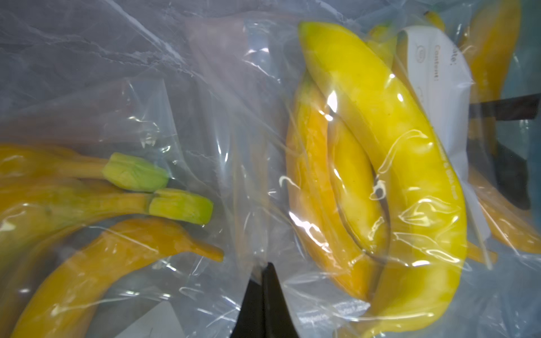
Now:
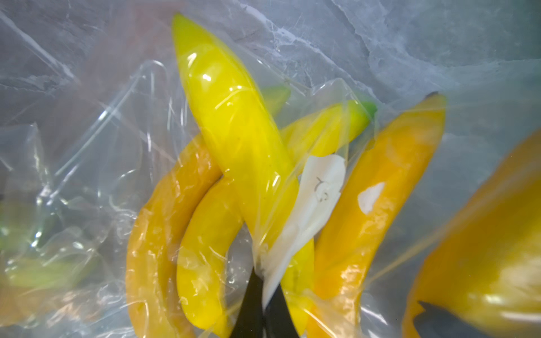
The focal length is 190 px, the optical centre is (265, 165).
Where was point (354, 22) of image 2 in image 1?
[404, 16]
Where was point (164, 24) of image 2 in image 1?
[254, 13]
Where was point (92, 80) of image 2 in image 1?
[192, 56]
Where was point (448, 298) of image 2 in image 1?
moved
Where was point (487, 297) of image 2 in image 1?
moved
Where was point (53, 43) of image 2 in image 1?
[157, 25]
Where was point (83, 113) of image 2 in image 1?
[184, 84]
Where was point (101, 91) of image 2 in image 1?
[200, 66]
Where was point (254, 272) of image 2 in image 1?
moved
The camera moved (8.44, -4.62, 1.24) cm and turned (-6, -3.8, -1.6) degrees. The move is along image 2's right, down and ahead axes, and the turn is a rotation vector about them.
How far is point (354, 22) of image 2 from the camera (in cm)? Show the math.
In image 1: (404, 16)
Lens distortion: small, but non-square pixels can throw off triangulation
Estimated depth: about 15.2 cm
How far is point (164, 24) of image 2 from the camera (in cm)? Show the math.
In image 1: (254, 13)
Lens distortion: small, but non-square pixels can throw off triangulation
Estimated depth: about 15.0 cm
